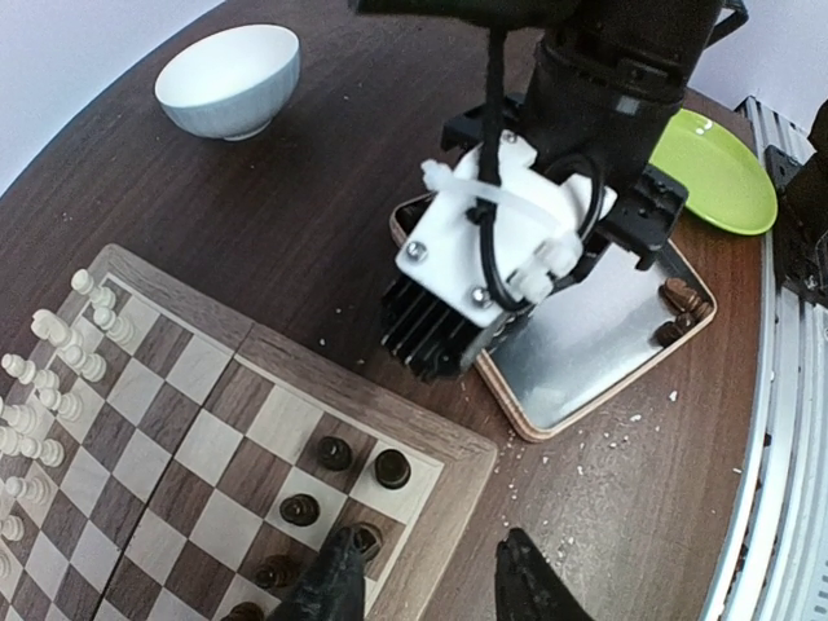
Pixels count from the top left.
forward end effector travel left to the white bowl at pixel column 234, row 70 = 31.0 cm
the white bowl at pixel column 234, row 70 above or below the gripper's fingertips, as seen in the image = above
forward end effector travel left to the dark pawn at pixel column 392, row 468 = 8.2 cm
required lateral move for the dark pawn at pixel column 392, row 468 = left
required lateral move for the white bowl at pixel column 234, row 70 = left
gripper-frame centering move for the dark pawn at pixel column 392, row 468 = 1.7 cm to the left; 5.1 cm down
